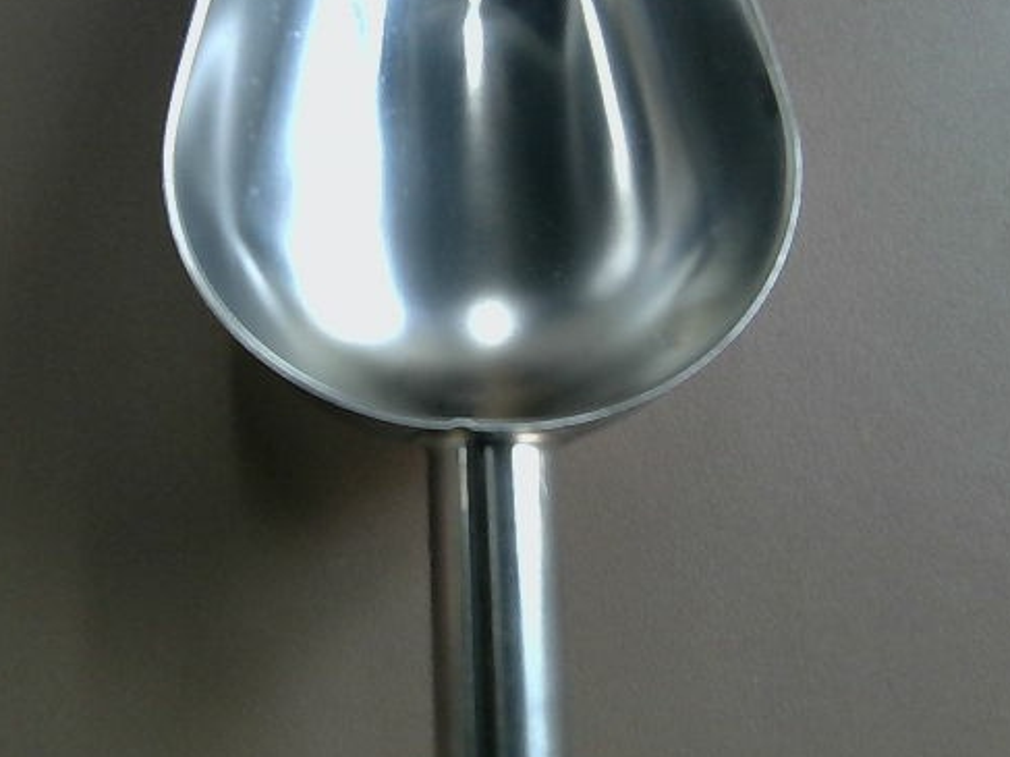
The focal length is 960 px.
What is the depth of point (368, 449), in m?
0.181
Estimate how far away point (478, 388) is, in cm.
14.5
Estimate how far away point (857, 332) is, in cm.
18.3
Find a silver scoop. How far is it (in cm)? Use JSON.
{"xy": [484, 156], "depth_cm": 16.0}
